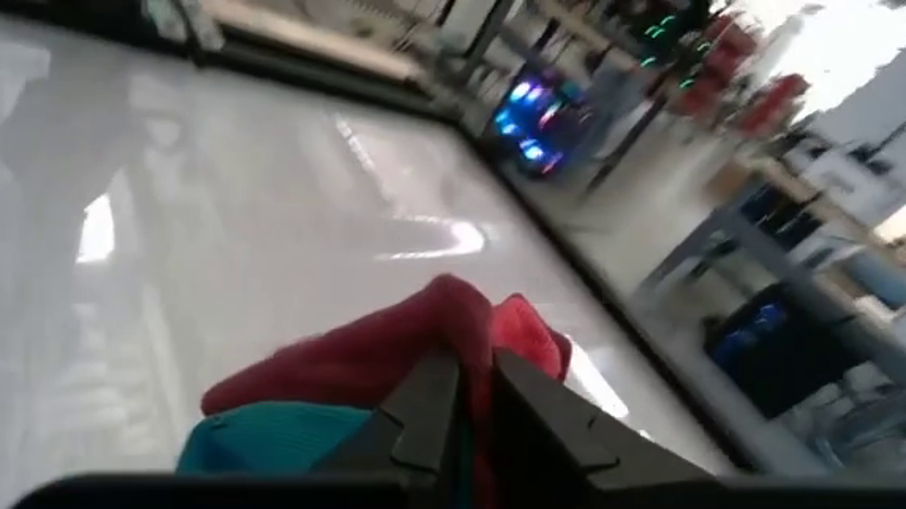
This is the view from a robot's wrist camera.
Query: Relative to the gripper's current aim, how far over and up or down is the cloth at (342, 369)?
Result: Left by 1.1 inches; up by 0.0 inches
